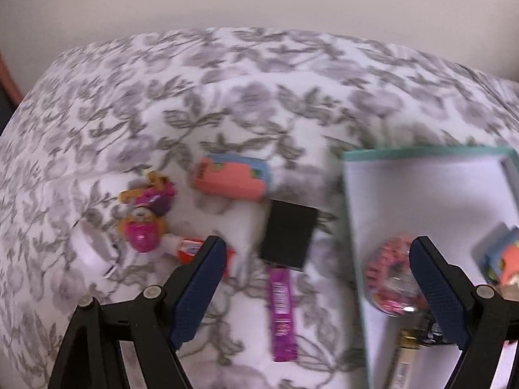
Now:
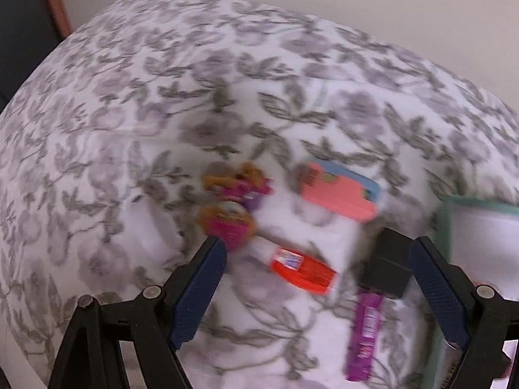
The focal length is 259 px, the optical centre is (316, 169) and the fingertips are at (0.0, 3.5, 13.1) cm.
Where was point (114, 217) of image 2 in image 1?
[70, 247]
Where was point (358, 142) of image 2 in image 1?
[251, 129]
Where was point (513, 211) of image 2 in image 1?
[441, 153]
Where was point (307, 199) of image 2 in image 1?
[204, 191]
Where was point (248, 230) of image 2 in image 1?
[157, 229]
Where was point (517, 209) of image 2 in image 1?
[447, 149]
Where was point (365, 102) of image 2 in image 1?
[257, 91]
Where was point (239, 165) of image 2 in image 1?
[147, 176]
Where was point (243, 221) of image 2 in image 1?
[149, 222]
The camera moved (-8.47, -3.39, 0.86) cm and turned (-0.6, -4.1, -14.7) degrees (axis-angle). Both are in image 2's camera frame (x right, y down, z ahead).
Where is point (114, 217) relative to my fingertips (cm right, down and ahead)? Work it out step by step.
Same point in image 1: (70, 247)
Lens distortion: too large to triangulate
Depth by eye ≈ 20.0 cm
Right of the camera ≈ -20.4 cm
Down from the camera ≈ 4.9 cm
From the fingertips = (right, down, depth) - fingertips = (-20.4, 4.9, 20.0) - (0.0, 3.5, 13.1) = (-20.4, 1.4, 6.9) cm
Is that point where the fingertips would close? no
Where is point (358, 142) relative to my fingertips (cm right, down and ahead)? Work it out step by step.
Same point in image 1: (251, 129)
Lens distortion: small
With the camera's turn undone = (251, 129) rotated by (0.6, 4.1, 14.7) degrees = (282, 114)
Parallax in x = 282 - 358 = -76 px
Pixels from centre = 282 - 316 = -34 px
Depth = (focal length · move right - pixels from centre · move ahead) / parallax = (259 · (-8.47) - (-34) · 0.86) / (-76) = (-2193.73 - (-29.24)) / (-76) = -2164.49 / (-76) = 28.5 cm
Right of the camera = (x - centre x) · depth / focal length = (358 - 316) · 28.5 / 259 = 4.6 cm
Down from the camera = (y - centre y) · depth / focal length = (142 - 169) · 28.5 / 259 = -3.0 cm
From the fingertips = (right, down, depth) - fingertips = (4.6, -3.0, 28.5) - (0.0, 3.5, 13.1) = (4.6, -6.5, 15.4) cm
Is that point where the fingertips would close? no
